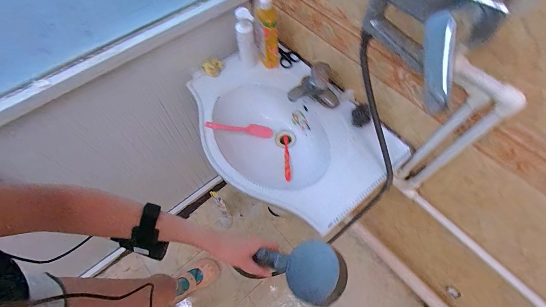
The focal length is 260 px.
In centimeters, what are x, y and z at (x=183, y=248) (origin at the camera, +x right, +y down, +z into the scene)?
(-41.5, 44.1, 120.9)

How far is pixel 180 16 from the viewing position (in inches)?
27.00

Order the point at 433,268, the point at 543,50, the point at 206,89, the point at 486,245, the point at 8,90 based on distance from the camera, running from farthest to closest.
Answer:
the point at 433,268 > the point at 206,89 > the point at 486,245 > the point at 8,90 > the point at 543,50

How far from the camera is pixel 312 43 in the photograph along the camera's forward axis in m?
0.766

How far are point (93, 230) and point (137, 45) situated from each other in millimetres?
486

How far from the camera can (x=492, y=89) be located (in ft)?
1.352

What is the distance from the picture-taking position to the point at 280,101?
2.742 feet

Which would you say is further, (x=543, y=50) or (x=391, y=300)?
(x=391, y=300)

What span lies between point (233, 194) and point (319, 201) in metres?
0.846

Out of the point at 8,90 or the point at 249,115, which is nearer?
the point at 8,90

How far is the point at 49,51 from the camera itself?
1.941 ft

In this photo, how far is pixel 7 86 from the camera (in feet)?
1.864

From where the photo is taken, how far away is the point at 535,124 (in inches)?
17.08

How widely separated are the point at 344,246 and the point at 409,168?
696 mm

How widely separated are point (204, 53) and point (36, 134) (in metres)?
0.472

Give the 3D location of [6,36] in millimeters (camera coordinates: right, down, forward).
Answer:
(-547, -240, 536)

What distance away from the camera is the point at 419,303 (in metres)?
1.130

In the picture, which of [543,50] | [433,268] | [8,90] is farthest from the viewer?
[433,268]

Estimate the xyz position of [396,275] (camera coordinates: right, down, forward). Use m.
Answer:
(0.562, 0.553, 1.187)

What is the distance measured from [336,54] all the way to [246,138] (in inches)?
13.77

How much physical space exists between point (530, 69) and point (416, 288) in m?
0.998

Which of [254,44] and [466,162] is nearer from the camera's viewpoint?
[466,162]

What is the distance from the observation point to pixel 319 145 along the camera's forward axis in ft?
2.454
